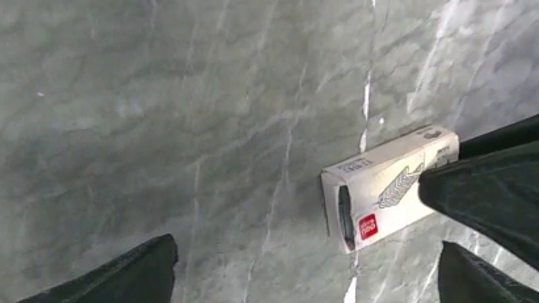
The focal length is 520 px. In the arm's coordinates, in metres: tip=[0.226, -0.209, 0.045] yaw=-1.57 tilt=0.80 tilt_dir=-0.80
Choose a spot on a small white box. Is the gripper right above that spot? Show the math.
Small white box: pixel (371, 198)
Going straight down, the gripper lands at: (245, 210)
Gap right in the picture: about 0.044 m
Gap up in the picture: about -0.001 m
Picture right, in the arm's axes = (cos(yaw), sin(yaw)) = (cos(-1.57), sin(-1.57)) = (0.001, -1.000)
Picture up, in the arm's axes = (-sin(yaw), cos(yaw)) = (1.000, 0.001)
Move = gap right * picture right + gap up * picture up = 0.044 * (0.001, -1.000) + (-0.001) * (1.000, 0.001) = (-0.001, -0.044) m
Goal = tip + move = (0.226, -0.209) + (-0.001, -0.044) = (0.225, -0.253) m
Length of the move = sqrt((-0.001)^2 + (-0.044)^2) = 0.044 m
Lined up (within 0.02 m)? 0.044 >= 0.02, so no
